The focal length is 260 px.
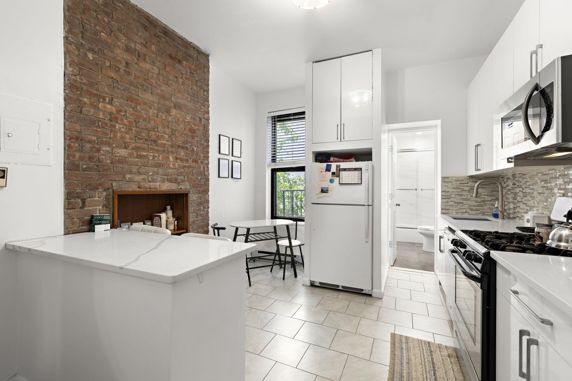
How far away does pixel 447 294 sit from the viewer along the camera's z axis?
2.34 m

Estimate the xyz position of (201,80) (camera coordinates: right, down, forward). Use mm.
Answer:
(-1020, -1330, 3158)

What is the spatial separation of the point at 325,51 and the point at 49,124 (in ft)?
8.90

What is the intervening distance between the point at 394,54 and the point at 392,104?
0.63 meters

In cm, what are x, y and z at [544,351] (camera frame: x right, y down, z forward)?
(87, 54, 87)

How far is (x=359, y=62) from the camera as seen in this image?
3.03 metres

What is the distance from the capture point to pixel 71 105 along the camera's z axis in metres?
1.86

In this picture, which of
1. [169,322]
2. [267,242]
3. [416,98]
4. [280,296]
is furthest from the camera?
[267,242]

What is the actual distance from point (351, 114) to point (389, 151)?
103 centimetres

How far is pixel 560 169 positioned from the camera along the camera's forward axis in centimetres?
187

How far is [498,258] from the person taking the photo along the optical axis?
125 cm

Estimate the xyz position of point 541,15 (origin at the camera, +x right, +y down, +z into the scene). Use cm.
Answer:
(139, -95, 142)

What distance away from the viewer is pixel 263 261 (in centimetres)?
427

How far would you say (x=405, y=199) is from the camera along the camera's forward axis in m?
5.65

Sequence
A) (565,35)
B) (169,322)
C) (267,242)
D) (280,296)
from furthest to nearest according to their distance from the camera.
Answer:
(267,242)
(280,296)
(565,35)
(169,322)

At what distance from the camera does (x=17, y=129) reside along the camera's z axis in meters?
1.58

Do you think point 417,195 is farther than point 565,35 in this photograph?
Yes

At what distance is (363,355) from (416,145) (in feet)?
15.7

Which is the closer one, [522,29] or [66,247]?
[66,247]

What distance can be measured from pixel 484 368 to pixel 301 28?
118 inches

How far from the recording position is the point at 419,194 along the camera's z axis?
555cm

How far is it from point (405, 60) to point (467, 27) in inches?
28.7

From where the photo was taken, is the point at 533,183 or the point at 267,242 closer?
the point at 533,183
